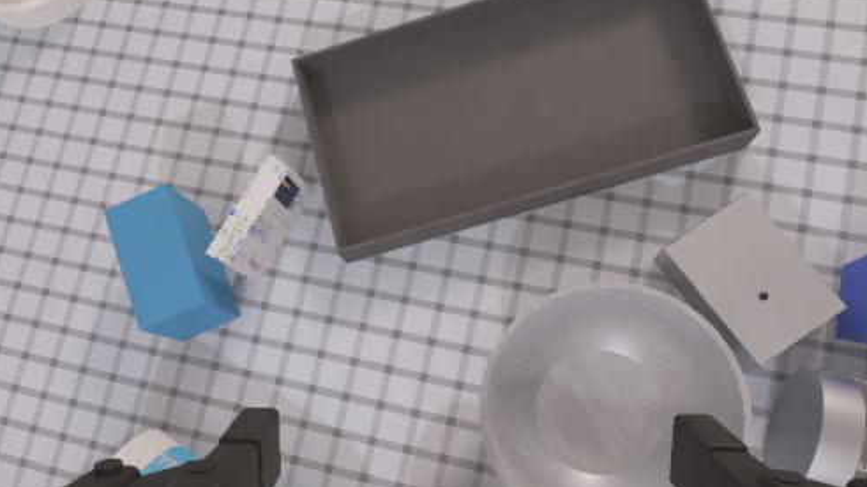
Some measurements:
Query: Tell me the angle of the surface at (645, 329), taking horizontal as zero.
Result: 55°
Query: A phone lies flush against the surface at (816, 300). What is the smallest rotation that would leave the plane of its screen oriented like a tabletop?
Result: 0°
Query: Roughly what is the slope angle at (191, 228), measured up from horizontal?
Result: 90°
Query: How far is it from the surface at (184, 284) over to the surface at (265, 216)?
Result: 2.0 inches
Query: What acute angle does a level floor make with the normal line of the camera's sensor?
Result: 74°
